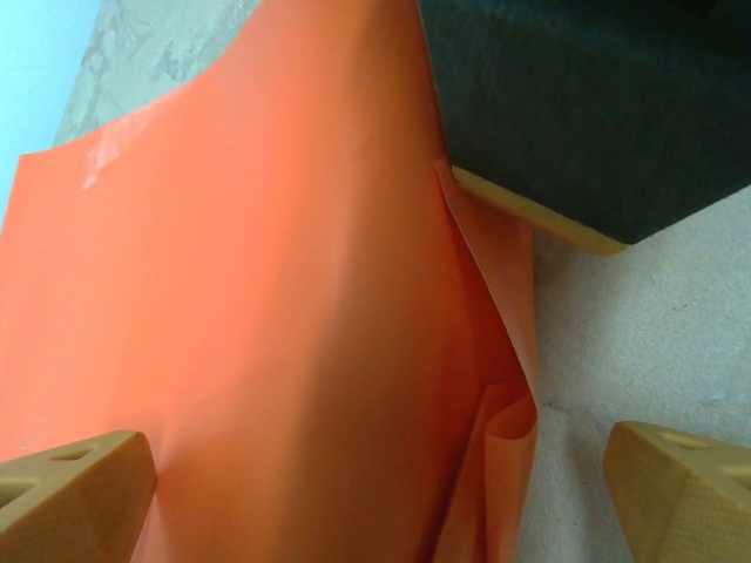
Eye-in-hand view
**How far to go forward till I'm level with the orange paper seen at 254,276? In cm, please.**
1.5 centimetres

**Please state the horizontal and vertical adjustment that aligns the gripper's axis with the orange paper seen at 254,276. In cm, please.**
left by 2.5 centimetres, up by 3.1 centimetres

